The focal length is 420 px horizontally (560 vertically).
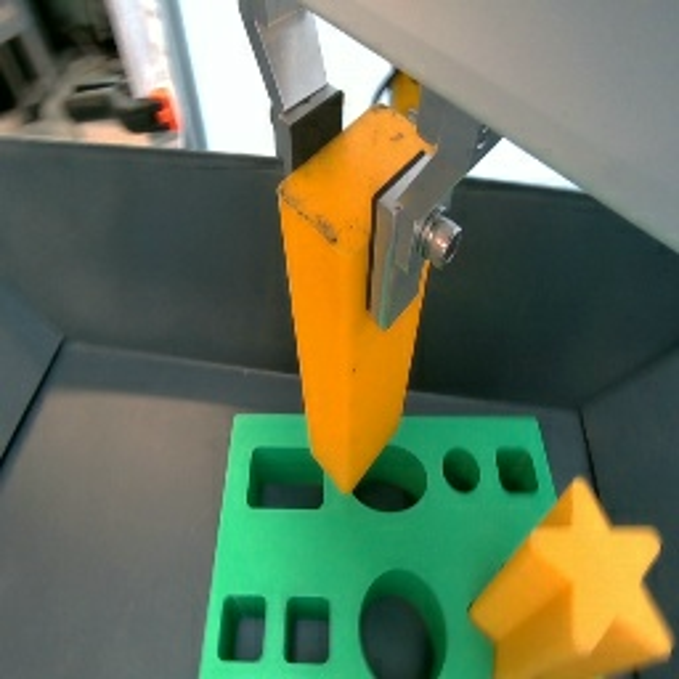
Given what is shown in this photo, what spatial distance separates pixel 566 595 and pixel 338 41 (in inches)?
11.97

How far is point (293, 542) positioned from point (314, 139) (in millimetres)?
202

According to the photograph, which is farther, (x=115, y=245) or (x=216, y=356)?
(x=216, y=356)

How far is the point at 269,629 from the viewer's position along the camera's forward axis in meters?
0.246

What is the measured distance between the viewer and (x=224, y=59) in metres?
0.345

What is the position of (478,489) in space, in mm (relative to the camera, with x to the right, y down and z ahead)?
(102, 78, 287)

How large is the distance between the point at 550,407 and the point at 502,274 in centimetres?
11.8

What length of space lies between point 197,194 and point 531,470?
0.969ft

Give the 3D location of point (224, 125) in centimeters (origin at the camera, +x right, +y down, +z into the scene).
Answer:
(-9.9, -14.7, 37.9)

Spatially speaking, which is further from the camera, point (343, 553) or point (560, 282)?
point (560, 282)

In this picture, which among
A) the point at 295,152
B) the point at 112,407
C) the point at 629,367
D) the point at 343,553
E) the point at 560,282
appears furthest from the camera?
the point at 112,407

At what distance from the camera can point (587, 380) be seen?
35.4 cm

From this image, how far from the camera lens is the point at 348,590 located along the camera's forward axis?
0.257 m

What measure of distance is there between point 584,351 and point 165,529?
1.172 feet

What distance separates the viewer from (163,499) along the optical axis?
335mm

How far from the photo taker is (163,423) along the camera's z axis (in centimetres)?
36.7

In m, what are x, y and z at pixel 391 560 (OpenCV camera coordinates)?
(0.038, 0.107, 0.265)

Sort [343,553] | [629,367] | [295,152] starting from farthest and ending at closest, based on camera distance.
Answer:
[629,367] → [343,553] → [295,152]

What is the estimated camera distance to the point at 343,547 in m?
0.269

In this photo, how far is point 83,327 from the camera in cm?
39.7

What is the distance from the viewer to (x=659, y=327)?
321 millimetres

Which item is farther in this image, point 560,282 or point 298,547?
point 560,282

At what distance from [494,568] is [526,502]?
0.146 ft
